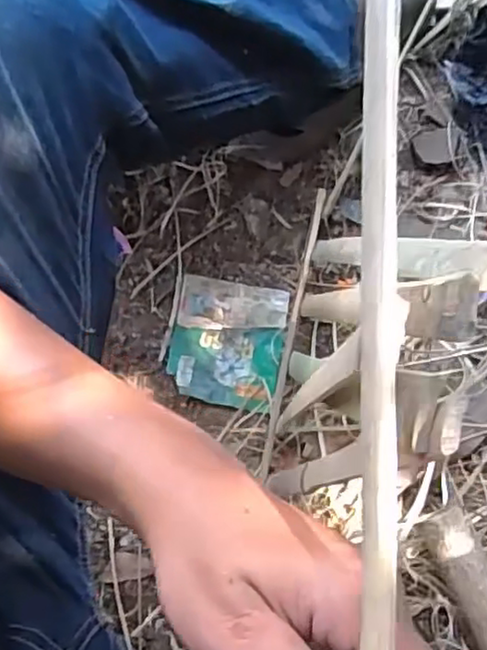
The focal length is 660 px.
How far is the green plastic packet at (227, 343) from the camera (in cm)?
70.0
